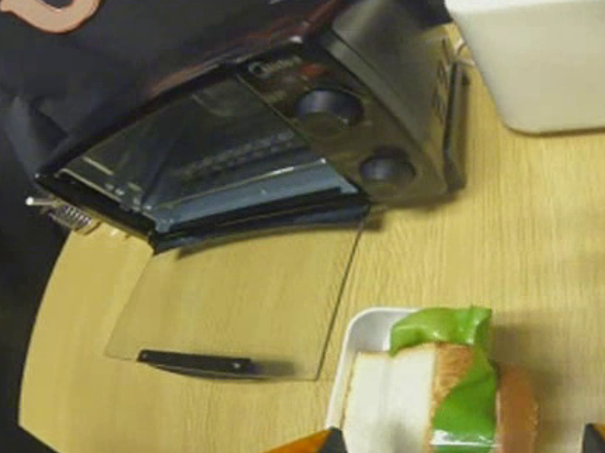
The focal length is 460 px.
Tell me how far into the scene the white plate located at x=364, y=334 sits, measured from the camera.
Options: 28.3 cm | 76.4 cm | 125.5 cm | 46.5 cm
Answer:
28.3 cm
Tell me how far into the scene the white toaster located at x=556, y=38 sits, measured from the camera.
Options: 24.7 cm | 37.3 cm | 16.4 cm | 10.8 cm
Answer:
24.7 cm
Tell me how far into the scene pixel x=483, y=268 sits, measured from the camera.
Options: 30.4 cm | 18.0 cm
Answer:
30.4 cm
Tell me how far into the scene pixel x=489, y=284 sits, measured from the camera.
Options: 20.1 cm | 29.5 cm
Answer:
29.5 cm
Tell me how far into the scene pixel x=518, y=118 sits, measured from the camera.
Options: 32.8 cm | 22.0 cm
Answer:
32.8 cm
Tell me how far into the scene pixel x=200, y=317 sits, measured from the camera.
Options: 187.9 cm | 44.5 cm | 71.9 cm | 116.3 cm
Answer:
44.5 cm
